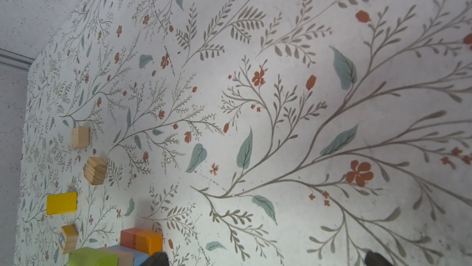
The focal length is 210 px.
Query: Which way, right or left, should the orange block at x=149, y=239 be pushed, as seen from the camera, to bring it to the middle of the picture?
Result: right
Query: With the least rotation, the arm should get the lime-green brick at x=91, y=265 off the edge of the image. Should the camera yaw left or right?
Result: right
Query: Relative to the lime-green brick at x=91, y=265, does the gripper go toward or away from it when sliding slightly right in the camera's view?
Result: away from
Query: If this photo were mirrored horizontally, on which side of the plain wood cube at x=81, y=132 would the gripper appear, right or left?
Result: left
